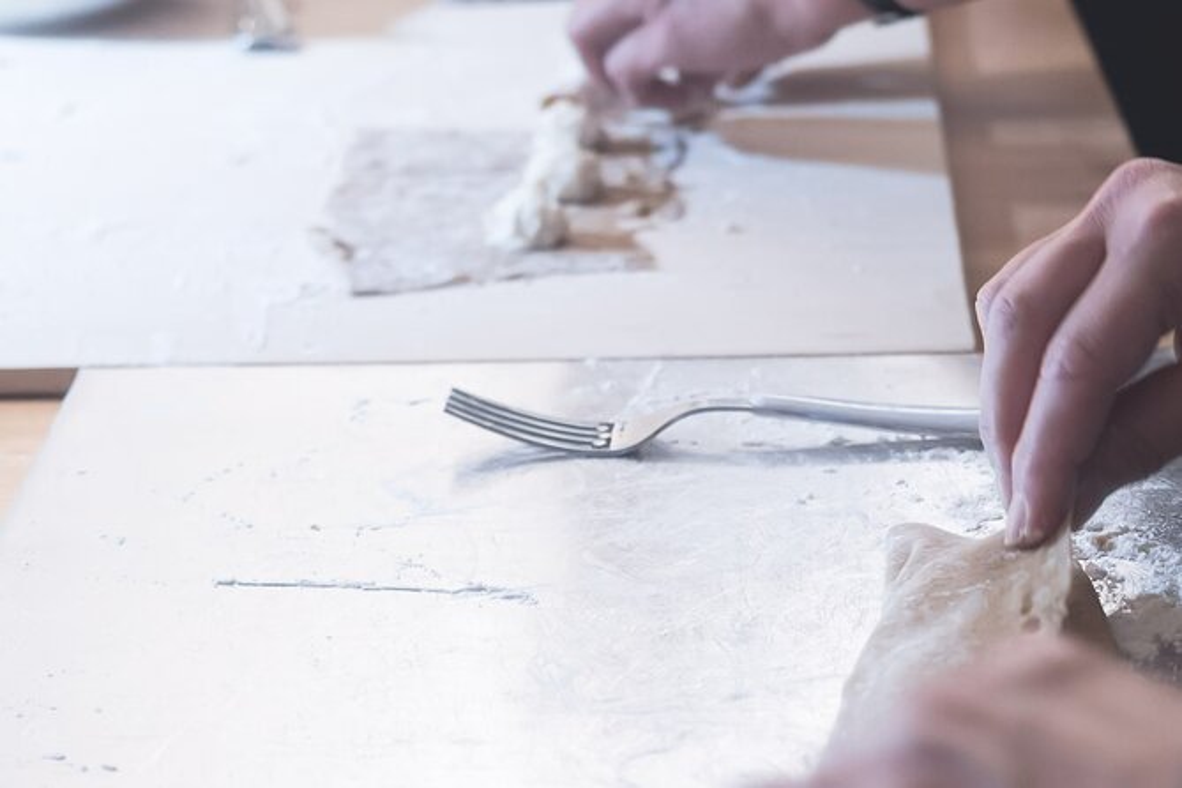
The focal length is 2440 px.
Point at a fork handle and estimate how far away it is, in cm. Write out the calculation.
Position in the image: (873, 416)
Edges: (748, 403), (979, 424)
Apparent size = √((979 - 748)² + (424 - 403)²) = 232 px
Physical size ≈ 7.2 cm
Distance from the camera = focal length × physical size / apparent size = 2440 × 7.2 / 232 = 75.7 cm
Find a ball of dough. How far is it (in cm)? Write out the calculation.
Position in the image: (525, 221)
Edges: (484, 227), (564, 214)
Apparent size = √((564 - 484)² + (227 - 214)²) = 81 px
Physical size ≈ 2.9 cm
Distance from the camera = focal length × physical size / apparent size = 2440 × 2.9 / 81 = 87.4 cm
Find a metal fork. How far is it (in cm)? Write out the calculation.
Position in the image: (672, 416)
Edges: (454, 416), (979, 416)
Apparent size = 979 - 454 = 525 px
Physical size ≈ 16.3 cm
Distance from the camera = focal length × physical size / apparent size = 2440 × 16.3 / 525 = 75.8 cm
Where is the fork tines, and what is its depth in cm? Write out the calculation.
Position in the image: (529, 424)
Edges: (447, 405), (610, 444)
Apparent size = √((610 - 447)² + (444 - 405)²) = 168 px
Physical size ≈ 5.2 cm
Distance from the camera = focal length × physical size / apparent size = 2440 × 5.2 / 168 = 75.5 cm
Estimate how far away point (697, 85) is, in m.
1.001
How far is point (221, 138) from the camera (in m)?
0.989
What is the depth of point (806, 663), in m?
0.668
